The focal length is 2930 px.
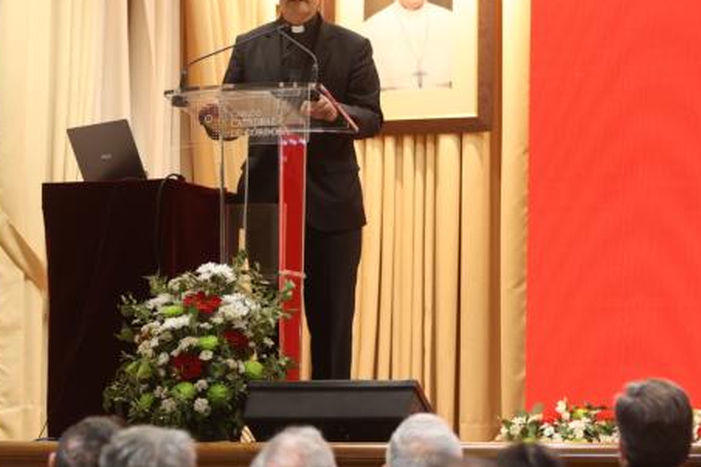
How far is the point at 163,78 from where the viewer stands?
1562 cm

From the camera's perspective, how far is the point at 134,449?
5.53 meters

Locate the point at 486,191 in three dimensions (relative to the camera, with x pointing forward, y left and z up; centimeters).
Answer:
(1605, -74, 23)

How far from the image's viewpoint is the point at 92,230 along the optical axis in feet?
34.8

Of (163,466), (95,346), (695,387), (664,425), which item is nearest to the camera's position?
(163,466)

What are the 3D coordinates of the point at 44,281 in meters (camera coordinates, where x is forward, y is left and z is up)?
(14.14, 1.48, -0.23)

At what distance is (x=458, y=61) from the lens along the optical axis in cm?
1602

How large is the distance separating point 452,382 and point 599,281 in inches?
51.5

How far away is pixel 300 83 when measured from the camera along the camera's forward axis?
10.3 metres

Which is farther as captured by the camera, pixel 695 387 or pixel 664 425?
pixel 695 387

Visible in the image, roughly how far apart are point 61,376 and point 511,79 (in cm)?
583

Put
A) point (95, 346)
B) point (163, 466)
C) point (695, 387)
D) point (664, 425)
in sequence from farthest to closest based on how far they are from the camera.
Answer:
point (695, 387)
point (95, 346)
point (664, 425)
point (163, 466)

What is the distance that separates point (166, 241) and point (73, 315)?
0.47m

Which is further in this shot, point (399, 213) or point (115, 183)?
point (399, 213)

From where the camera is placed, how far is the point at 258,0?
16.4m

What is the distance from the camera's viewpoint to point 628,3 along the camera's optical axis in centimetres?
1531

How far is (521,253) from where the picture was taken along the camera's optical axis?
1583 cm

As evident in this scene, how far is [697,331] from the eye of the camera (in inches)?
584

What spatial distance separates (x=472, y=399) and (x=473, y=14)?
2.09 m

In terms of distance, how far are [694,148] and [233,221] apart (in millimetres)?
5043

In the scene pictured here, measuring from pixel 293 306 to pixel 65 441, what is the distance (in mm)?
4058

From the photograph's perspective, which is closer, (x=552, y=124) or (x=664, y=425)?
(x=664, y=425)

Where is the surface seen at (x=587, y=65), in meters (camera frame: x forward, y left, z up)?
(15.36, -1.23, 0.87)
